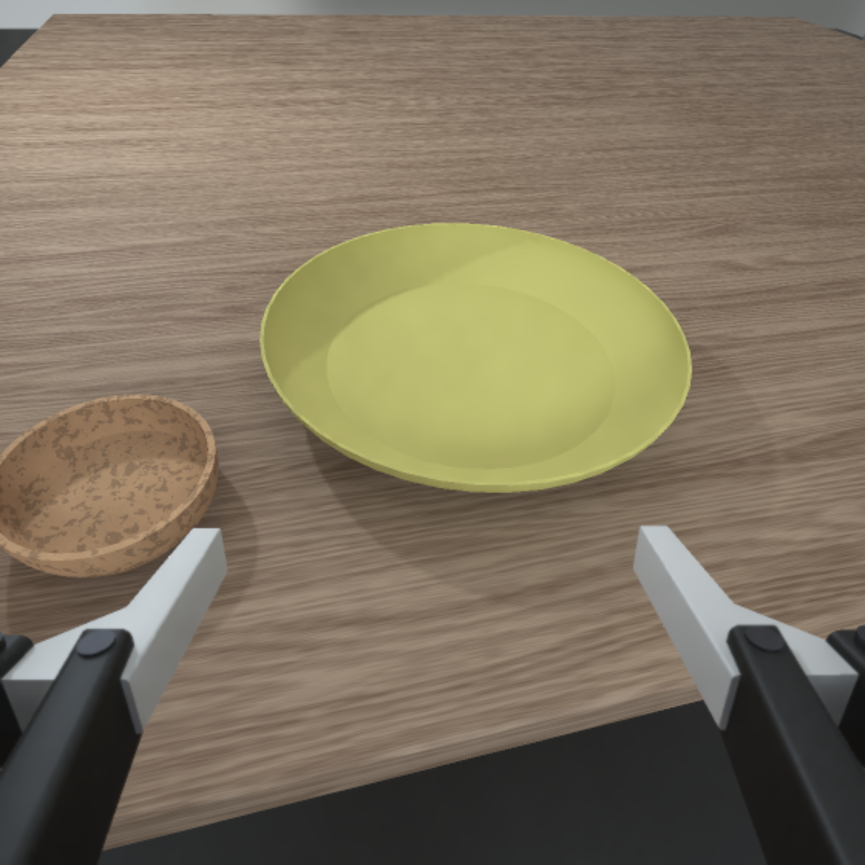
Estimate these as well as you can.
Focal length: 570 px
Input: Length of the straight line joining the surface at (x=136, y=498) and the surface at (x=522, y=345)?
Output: approximately 9.0 inches
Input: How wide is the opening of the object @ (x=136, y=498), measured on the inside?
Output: approximately 3.4 inches
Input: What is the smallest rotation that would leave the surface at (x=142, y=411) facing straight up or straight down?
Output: approximately 83°
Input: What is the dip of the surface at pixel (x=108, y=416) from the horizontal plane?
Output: approximately 81°
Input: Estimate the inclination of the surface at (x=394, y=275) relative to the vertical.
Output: approximately 60°
